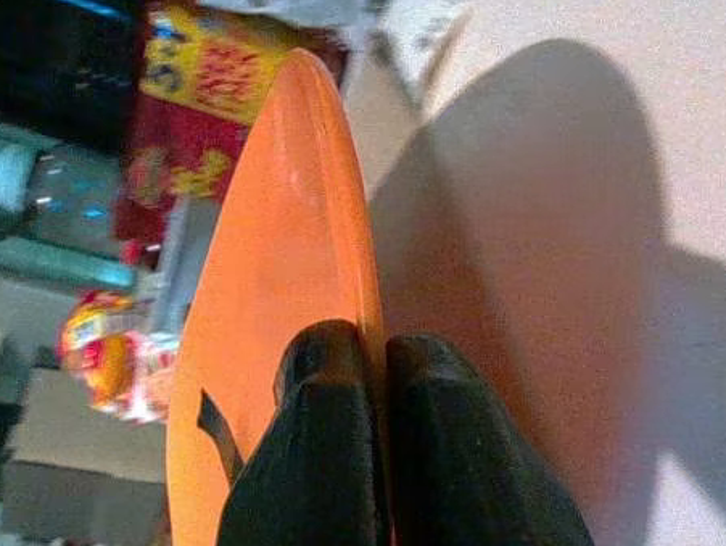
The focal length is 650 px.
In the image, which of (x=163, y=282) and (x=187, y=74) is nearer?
(x=163, y=282)

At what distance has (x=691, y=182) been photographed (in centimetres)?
12.1

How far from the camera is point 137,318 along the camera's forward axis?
21.55 inches

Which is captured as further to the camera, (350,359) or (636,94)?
(636,94)

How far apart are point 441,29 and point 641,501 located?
0.654ft

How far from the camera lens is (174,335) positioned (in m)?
0.327

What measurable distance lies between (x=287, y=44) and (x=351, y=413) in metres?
0.350

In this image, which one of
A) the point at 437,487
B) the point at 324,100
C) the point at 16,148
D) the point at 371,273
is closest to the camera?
the point at 437,487

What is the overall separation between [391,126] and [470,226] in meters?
0.110

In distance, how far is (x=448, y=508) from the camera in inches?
2.43

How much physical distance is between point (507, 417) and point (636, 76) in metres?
0.095

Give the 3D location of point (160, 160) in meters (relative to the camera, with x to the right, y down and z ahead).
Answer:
(-0.132, -0.073, 0.420)

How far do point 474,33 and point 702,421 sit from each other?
16.3 cm

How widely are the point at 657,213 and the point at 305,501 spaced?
0.315 ft

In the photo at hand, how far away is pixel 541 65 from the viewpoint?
0.181 metres

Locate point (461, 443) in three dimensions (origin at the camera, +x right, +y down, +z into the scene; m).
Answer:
(0.010, 0.018, 0.067)

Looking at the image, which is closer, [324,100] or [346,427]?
[346,427]

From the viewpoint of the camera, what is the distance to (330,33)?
371 millimetres

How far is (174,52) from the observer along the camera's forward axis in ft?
1.237

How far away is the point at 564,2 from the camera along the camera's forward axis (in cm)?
17.5

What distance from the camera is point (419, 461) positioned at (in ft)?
0.224

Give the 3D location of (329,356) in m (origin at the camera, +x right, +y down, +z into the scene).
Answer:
(-0.004, 0.011, 0.082)

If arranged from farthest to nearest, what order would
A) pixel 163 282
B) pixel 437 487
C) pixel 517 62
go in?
1. pixel 163 282
2. pixel 517 62
3. pixel 437 487
